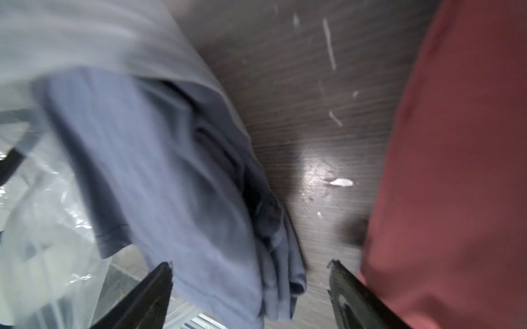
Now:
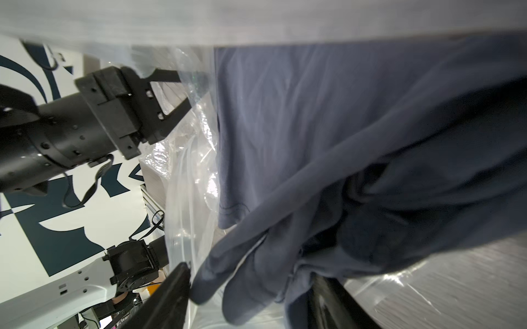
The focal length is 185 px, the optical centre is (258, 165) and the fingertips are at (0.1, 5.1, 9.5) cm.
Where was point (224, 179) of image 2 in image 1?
[91, 206]
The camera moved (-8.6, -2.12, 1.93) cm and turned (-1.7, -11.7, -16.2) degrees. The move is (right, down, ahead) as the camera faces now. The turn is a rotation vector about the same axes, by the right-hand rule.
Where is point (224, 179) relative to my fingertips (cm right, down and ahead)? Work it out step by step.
Same point in image 1: (91, 206)
Lens distortion: small
With the camera's turn undone = (91, 206) rotated by (1.7, 11.7, 16.2) degrees = (146, 159)
Shift in x = 146 - 224 = -78 px
Pixels from centre = 146 - 258 = -112 px
Depth = (focal length * move right - pixels from centre * move ahead) / shift = (185 * (-8.6) - (-112) * 1.93) / (-78) = (-1591 - (-216.16)) / (-78) = -1374.84 / (-78) = 17.6 cm
Right of the camera = (x - centre x) * depth / focal length = (224 - 258) * 17.6 / 185 = -3.2 cm
Down from the camera = (y - centre y) * depth / focal length = (179 - 165) * 17.6 / 185 = 1.3 cm
Offset = (right, down, depth) - fingertips = (-3.2, 1.3, 17.6) - (0.1, 5.1, 9.5) = (-3.3, -3.8, 8.1) cm
Between the fingers? no
